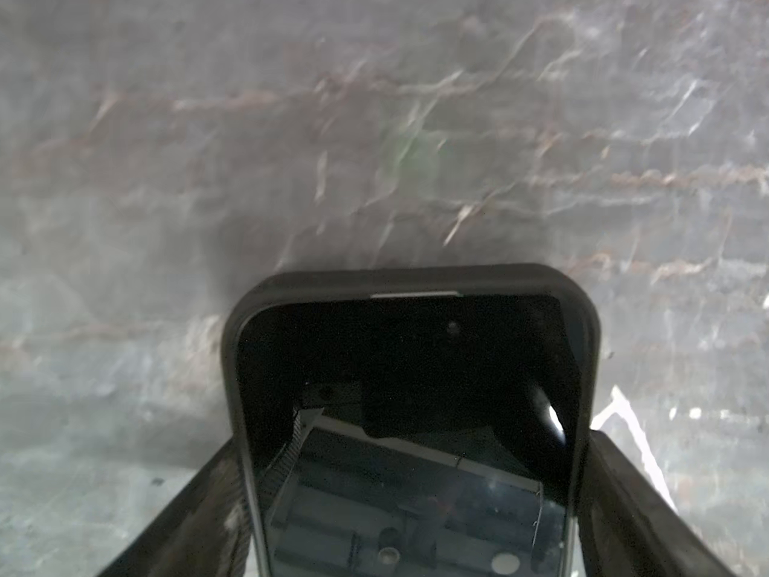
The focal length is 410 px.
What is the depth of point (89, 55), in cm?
7.1
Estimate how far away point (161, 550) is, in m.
0.061
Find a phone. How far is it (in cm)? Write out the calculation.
Pixel: (408, 384)
Edges: (234, 438), (586, 438)
Span in the image = 586 - 234 = 352 px
Real span ≈ 7.4 cm
Depth = focal length * real span / span in the image = 410 * 7.4 / 352 = 8.6 cm
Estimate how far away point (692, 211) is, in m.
0.097
